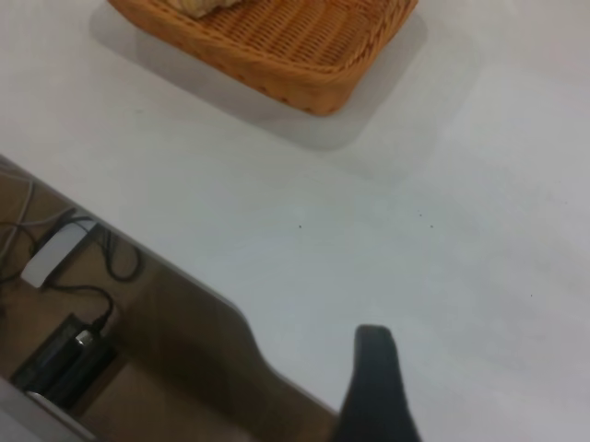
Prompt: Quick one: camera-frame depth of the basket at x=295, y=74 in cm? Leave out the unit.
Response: 42.2

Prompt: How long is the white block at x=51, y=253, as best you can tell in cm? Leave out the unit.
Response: 18.1

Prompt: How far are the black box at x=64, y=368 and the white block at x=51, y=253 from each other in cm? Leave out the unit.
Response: 29.0

